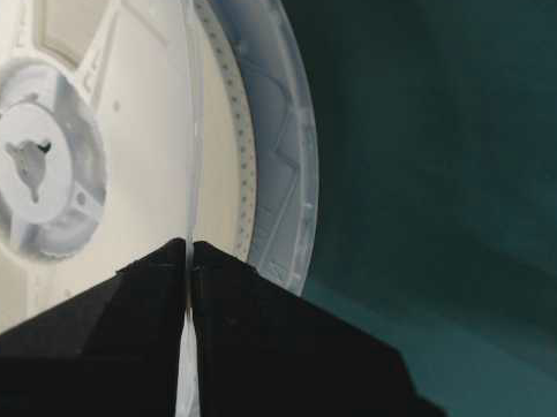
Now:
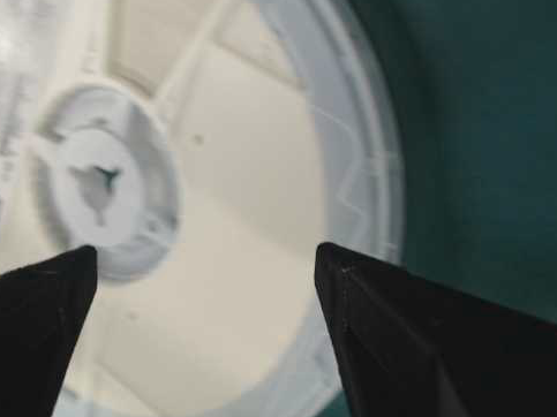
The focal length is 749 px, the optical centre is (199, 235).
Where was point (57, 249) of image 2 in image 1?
[2, 229]
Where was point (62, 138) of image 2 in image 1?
[0, 116]
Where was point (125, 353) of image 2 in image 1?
hidden
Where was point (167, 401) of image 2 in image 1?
hidden
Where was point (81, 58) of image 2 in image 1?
[13, 33]
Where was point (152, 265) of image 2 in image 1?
[84, 240]
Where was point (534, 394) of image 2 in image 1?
on the gripper
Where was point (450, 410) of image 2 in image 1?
on the gripper
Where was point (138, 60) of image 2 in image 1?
[63, 30]
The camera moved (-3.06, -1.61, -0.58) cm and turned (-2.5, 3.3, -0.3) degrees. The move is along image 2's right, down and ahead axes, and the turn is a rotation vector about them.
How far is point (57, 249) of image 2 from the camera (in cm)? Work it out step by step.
In image 1: (2, 229)
Lens distortion: small
Corrected for the turn = (2, 229) rotated by (2.5, -3.3, 0.3) degrees = (-45, 195)
Shift in x = -45 - 57 = -102 px
Pixels from centre = -45 - 199 = -244 px
Depth = (focal length * move right - pixels from centre * move ahead) / shift = (749 * (-3.06) - (-244) * (-0.58)) / (-102) = (-2291.94 - 141.52) / (-102) = -2433.46 / (-102) = 23.9 cm
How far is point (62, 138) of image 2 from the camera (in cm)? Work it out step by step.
In image 1: (0, 116)
Lens distortion: small
Corrected for the turn = (0, 116) rotated by (2.5, -3.3, 0.3) degrees = (-48, 79)
Shift in x = -48 - 62 = -110 px
Pixels from centre = -48 - 199 = -247 px
Depth = (focal length * move right - pixels from centre * move ahead) / shift = (749 * (-3.06) - (-247) * (-0.58)) / (-110) = (-2291.94 - 143.26) / (-110) = -2435.2 / (-110) = 22.1 cm
